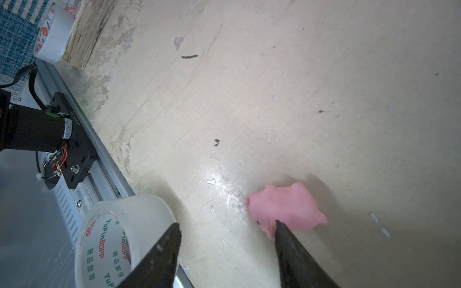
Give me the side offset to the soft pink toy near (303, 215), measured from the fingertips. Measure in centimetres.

right by 5.1 cm

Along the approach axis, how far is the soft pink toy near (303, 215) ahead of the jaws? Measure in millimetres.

13 mm

